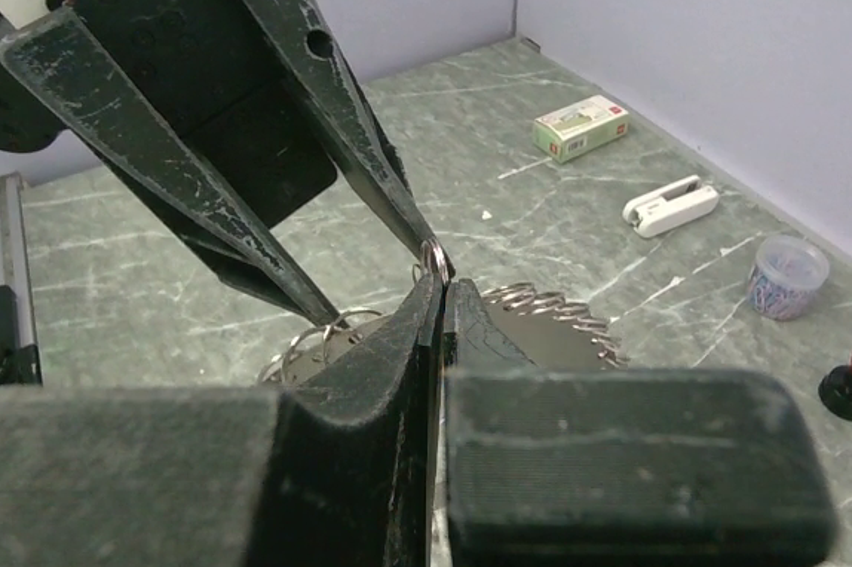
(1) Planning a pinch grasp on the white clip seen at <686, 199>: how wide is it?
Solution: 4.3 centimeters
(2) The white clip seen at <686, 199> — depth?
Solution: 61.9 centimeters
